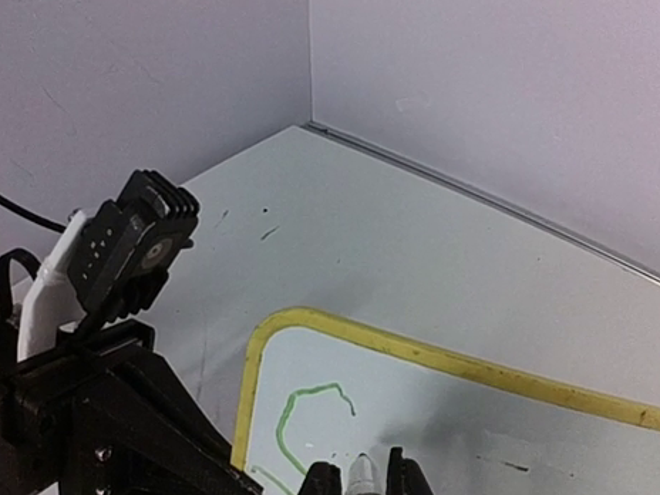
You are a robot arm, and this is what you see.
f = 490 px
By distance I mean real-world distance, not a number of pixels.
The distance of pixel 333,120 from pixel 262,161 is about 146 millimetres.
A string stretched from pixel 215,299 to pixel 509,115 would measure 361 millimetres.
Looking through the camera, pixel 278,317 is about 171 millimetres away.
A straight line from pixel 554,344 to pixel 278,317 would be 295 millimetres long.
Between pixel 509,115 and pixel 215,299, the one that comes first in depth is pixel 215,299.
Between pixel 262,161 and pixel 632,437, the more distant from the lens is pixel 262,161.
